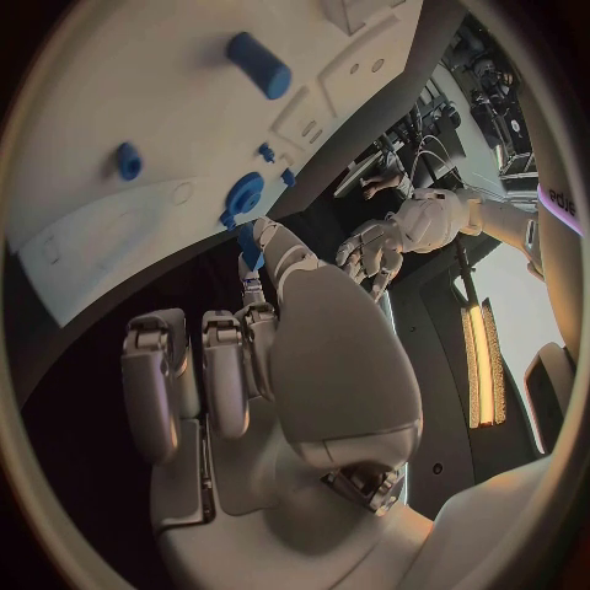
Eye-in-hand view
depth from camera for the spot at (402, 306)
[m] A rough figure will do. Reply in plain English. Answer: In camera coordinates, the spot at (402, 306) has a depth of 2.1 m.
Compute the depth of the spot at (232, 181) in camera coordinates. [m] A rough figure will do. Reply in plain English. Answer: From the lens, the spot at (232, 181) is about 0.2 m away.
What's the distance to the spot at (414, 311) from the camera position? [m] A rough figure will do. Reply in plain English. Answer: In this image, the depth of the spot at (414, 311) is roughly 1.8 m.
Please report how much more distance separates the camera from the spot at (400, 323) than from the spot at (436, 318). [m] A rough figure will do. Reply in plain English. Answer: The spot at (400, 323) sits deeper in the scene than the spot at (436, 318), by 0.4 m.
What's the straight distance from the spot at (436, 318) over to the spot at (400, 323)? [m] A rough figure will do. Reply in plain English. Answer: From the spot at (436, 318) to the spot at (400, 323) it is 0.5 m.
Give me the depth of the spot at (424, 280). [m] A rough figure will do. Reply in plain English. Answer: The distance between the lens and the spot at (424, 280) is 2.0 m.
